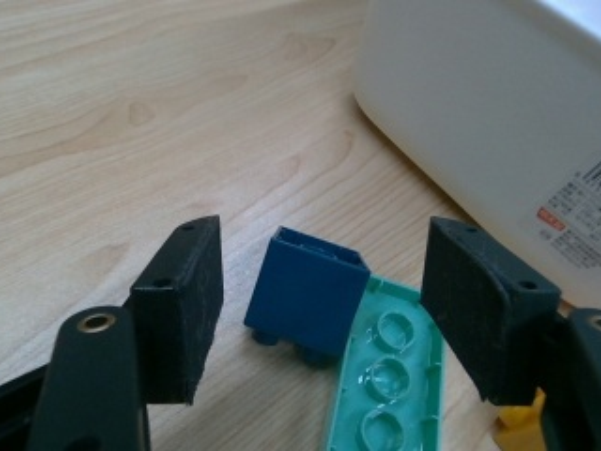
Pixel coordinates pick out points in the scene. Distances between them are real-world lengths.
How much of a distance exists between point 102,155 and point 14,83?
0.059 meters

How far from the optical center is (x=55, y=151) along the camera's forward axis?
0.526 ft

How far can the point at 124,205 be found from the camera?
0.153 m

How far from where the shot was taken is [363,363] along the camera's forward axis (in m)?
0.131

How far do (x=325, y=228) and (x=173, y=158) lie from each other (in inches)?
2.77

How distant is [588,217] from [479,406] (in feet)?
0.232

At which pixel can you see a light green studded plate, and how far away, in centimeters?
[384,371], 13.0 centimeters

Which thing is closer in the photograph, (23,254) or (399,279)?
(23,254)

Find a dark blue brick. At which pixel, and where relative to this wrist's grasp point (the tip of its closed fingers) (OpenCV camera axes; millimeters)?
[308, 290], offset (-2, 12, 8)

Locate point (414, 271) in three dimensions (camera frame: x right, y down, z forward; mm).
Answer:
(45, 18, 163)

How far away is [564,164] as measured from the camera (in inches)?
5.10

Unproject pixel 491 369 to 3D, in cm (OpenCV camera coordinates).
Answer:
(3.4, 2.6, 7.5)

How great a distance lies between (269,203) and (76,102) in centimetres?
9.9

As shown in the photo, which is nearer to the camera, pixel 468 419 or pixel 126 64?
pixel 468 419

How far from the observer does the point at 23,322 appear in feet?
0.404

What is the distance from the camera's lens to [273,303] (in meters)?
0.123

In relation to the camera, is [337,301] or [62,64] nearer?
[337,301]

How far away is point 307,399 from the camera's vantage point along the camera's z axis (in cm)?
12.8

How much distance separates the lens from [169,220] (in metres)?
0.153
